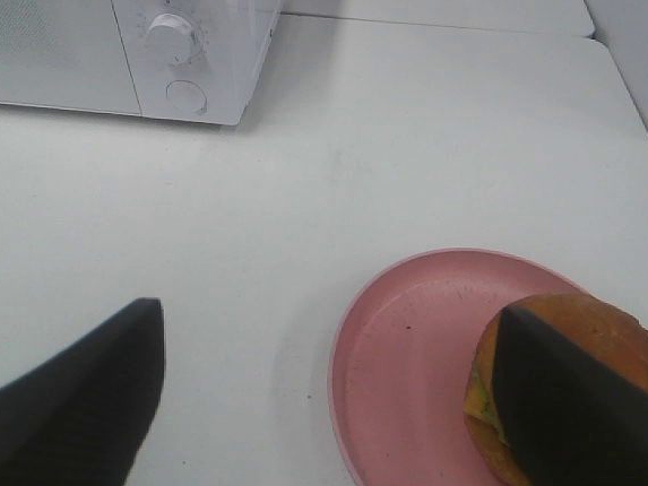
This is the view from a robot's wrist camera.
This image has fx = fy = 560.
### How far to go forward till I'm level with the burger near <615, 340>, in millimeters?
Looks like 139mm.

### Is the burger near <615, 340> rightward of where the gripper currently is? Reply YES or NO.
YES.

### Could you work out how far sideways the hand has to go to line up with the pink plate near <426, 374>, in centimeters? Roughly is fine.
My estimate is 6cm right.

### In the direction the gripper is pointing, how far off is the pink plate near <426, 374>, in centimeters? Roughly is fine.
20cm ahead.

